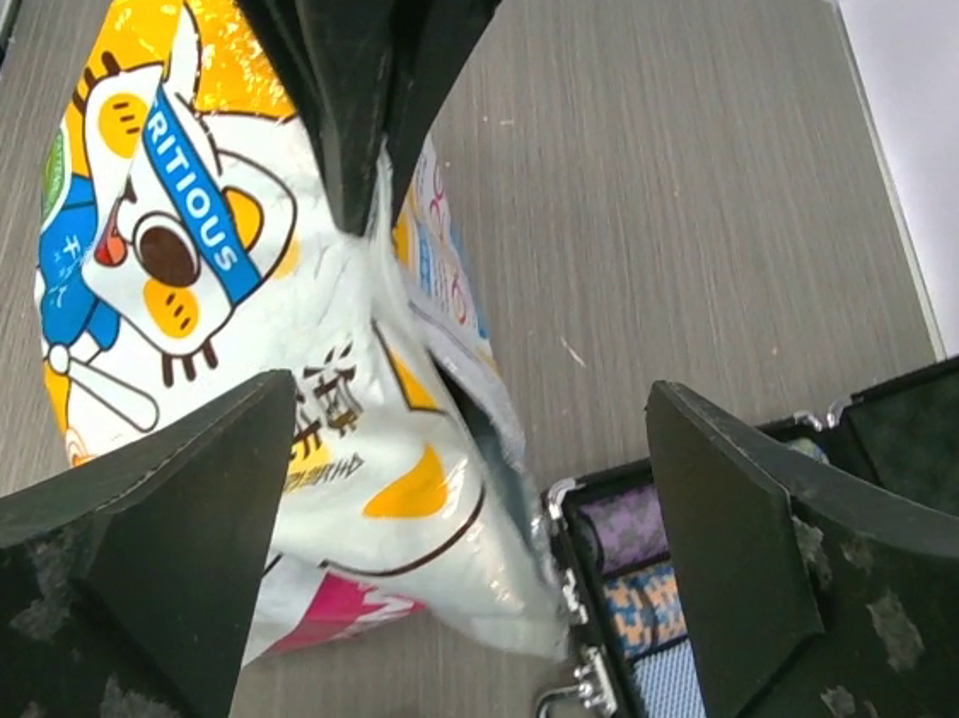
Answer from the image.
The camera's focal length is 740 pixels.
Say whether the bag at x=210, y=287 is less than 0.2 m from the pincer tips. yes
